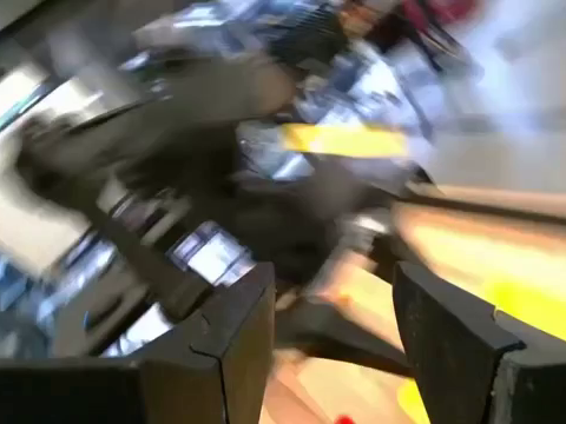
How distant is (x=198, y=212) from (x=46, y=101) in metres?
3.279

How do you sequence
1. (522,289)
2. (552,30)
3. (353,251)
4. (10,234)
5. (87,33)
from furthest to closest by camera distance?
(87,33), (10,234), (552,30), (522,289), (353,251)

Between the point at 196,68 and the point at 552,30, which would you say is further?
the point at 552,30

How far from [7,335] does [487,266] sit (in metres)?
2.915

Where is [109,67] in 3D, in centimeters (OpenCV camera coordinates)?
(-136.6, -113.9, 306.8)

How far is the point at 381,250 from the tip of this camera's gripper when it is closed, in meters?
0.159

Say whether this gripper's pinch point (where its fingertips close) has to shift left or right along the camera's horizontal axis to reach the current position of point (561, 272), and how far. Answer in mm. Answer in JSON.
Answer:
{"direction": "right", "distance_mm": 269}

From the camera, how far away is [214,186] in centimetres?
23.8

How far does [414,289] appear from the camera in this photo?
0.087m

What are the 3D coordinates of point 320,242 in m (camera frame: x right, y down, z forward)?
(0.024, 0.019, 0.239)

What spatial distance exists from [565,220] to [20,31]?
3.536m

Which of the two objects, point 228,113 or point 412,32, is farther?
point 412,32

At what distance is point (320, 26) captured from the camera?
2.256 meters

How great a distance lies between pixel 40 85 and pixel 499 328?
3506mm

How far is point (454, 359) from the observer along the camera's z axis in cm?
7.0

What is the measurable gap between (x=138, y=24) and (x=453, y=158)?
265.8cm

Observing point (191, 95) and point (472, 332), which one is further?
point (191, 95)

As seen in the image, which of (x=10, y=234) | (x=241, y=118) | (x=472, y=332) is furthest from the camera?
(x=10, y=234)

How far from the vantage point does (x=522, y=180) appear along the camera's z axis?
5.544 ft

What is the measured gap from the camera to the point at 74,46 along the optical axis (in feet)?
9.764

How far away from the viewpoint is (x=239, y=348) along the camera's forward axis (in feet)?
0.222

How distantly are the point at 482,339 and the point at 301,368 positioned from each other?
0.505 m

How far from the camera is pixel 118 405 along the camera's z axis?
36 millimetres

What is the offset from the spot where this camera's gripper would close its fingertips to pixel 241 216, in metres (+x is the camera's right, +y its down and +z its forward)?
(-0.043, -0.016, 0.137)

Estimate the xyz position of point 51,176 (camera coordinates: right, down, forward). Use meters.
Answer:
(-0.236, -0.037, 0.400)

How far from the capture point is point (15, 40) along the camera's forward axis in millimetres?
2832

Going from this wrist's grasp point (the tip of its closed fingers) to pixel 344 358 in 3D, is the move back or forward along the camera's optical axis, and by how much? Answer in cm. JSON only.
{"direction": "forward", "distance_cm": 12.4}
